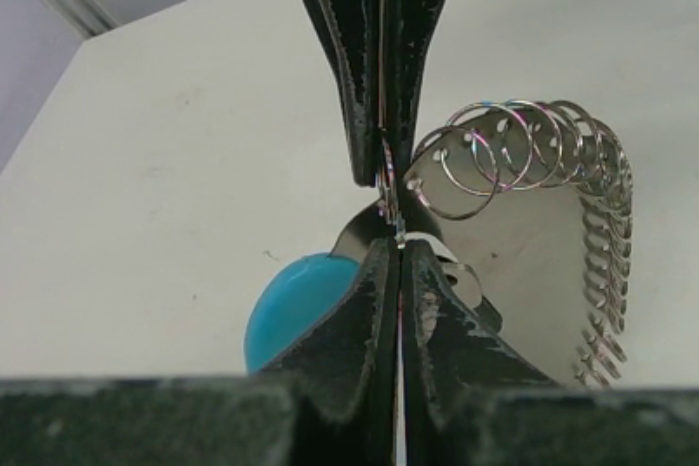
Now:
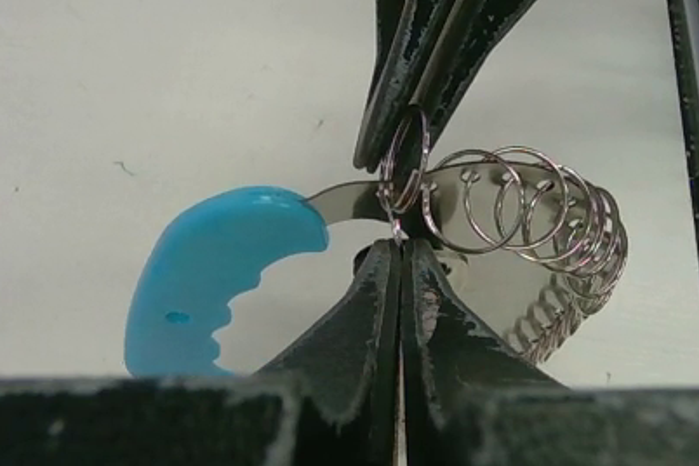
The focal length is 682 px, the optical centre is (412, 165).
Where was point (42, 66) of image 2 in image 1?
[196, 188]
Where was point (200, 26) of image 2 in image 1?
[309, 111]
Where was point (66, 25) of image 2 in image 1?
[208, 147]
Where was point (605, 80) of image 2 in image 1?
[690, 30]
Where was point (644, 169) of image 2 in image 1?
out of view
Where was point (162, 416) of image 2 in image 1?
on the gripper
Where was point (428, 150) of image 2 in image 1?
moved
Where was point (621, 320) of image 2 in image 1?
out of view
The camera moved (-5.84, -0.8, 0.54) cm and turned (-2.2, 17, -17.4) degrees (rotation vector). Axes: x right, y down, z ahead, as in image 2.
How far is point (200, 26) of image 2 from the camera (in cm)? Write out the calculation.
In image 1: (309, 111)
Lens distortion: small
Without the rotation = (309, 111) rotated by (2.2, -17, 17.4) degrees = (116, 15)
Shift in x = 116 - 200 = -84 px
Pixels from centre = 116 - 412 = -296 px
Depth = (focal length * move right - pixels from centre * move ahead) / shift = (682 * (-5.84) - (-296) * 0.54) / (-84) = (-3982.88 - (-159.84)) / (-84) = -3823.04 / (-84) = 45.5 cm
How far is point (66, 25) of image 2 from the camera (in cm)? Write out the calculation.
In image 1: (208, 147)
Lens distortion: small
Without the rotation = (208, 147) rotated by (2.2, -17, 17.4) degrees = (-17, 13)
Shift in x = -17 - 66 = -83 px
Pixels from centre = -17 - 412 = -429 px
Depth = (focal length * move right - pixels from centre * move ahead) / shift = (682 * (-5.84) - (-429) * 0.54) / (-83) = (-3982.88 - (-231.66)) / (-83) = -3751.22 / (-83) = 45.2 cm
